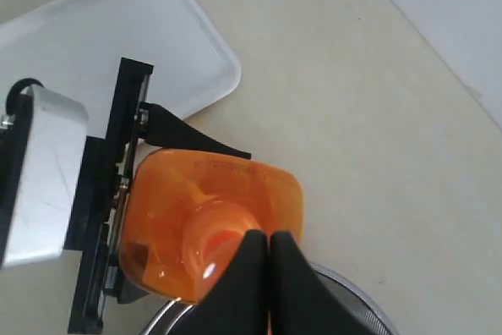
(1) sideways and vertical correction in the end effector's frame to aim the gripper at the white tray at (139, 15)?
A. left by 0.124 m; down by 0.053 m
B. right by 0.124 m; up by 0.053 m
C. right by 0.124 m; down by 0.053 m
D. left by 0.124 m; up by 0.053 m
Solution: D.
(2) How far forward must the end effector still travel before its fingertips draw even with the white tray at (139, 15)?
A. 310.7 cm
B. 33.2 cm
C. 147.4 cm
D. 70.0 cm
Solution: B.
